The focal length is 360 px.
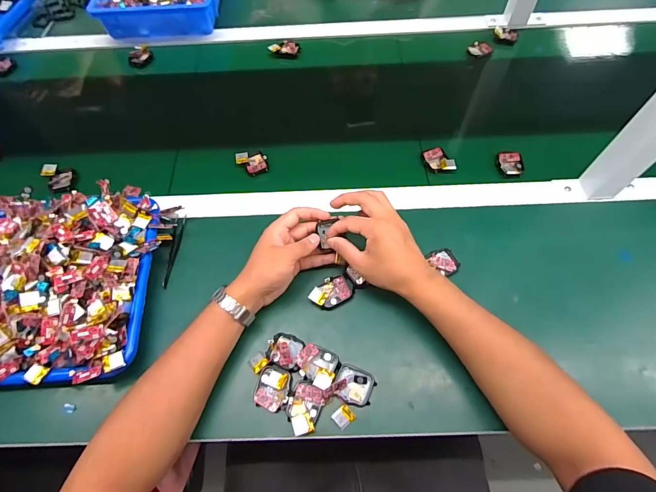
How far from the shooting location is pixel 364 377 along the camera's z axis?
1.373ft

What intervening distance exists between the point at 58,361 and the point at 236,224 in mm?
283

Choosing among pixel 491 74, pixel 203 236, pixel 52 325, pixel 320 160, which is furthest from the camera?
pixel 491 74

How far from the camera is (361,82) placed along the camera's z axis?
1130 millimetres

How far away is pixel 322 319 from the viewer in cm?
45.9

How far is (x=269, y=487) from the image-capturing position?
541 mm

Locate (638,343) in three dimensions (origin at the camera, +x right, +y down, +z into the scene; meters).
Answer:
(0.369, 0.116, 0.427)

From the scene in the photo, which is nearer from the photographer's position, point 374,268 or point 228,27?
point 374,268

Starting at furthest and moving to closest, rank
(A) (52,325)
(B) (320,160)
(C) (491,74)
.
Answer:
(C) (491,74) → (B) (320,160) → (A) (52,325)

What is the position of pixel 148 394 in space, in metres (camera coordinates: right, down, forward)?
(-0.182, 0.150, 0.364)

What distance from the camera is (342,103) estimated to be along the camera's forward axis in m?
1.135

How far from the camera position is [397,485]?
0.537 m

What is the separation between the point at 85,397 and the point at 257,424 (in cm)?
21.4

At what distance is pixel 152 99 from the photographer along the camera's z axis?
1.191 meters

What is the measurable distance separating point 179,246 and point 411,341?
0.343 metres

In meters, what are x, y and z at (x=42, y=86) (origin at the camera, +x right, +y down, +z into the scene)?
(-0.757, -0.423, 0.954)

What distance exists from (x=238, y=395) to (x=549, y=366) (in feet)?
1.096

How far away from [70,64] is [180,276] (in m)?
0.788

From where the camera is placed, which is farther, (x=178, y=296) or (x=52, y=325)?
(x=178, y=296)

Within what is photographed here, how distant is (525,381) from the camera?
13.86 inches

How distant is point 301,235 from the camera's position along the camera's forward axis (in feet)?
1.525

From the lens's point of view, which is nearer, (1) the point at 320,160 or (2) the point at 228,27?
(1) the point at 320,160

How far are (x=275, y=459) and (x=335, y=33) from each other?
2.666ft
